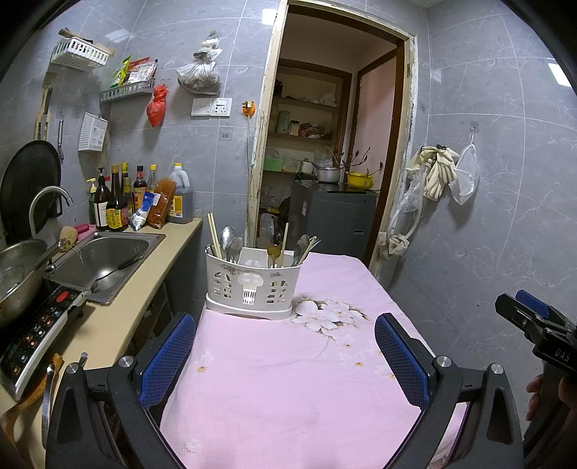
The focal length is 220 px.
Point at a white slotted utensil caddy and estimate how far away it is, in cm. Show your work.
Pixel: (243, 289)
Edge pixels: (207, 277), (294, 287)
Size in the image = sqrt((294 - 207)**2 + (287 - 277)**2) = 88 px
Real size ~ 17.6 cm
Depth = focal length * real size / size in the image = 220 * 17.6 / 88 = 44.0 cm
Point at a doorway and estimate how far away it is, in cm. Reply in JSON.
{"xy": [401, 98], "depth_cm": 86.1}
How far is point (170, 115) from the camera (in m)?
0.743
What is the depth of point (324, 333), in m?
0.426
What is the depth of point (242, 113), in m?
0.797
